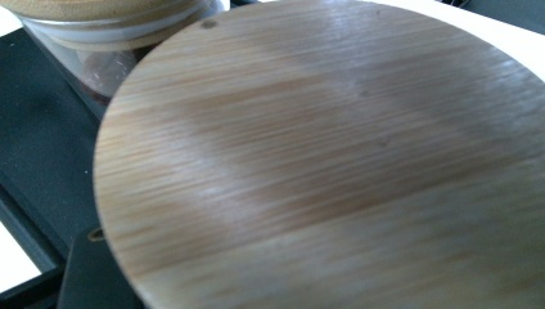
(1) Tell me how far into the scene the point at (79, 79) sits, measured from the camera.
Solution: 92 millimetres
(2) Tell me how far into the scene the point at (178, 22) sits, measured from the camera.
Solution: 77 millimetres
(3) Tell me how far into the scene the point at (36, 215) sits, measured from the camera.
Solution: 124 millimetres
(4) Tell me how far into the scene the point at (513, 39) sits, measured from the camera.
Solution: 219 millimetres
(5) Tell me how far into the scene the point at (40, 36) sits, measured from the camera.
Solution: 76 millimetres
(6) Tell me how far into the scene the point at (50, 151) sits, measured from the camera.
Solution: 145 millimetres
